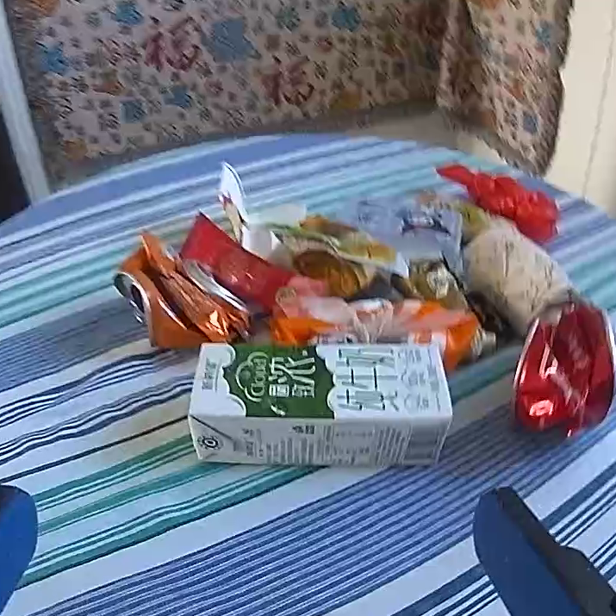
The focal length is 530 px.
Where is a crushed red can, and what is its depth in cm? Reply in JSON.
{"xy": [565, 370], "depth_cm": 22.1}
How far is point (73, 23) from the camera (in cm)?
84.6
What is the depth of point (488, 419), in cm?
26.7
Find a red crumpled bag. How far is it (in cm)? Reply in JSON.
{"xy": [509, 198], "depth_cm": 37.3}
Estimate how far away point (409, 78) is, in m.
1.112
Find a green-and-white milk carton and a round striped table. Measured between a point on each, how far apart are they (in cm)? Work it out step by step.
Green-and-white milk carton: at (320, 392), depth ≈ 22.8 cm
Round striped table: at (264, 599), depth ≈ 20.8 cm
Difference across the image ≈ 9.3 cm
Depth difference = 22.8 - 20.8 = 2.0 cm
Straight-line distance = √(difference across the image² + depth difference²) = √(9.3² + 2.0²) = 9.5 cm
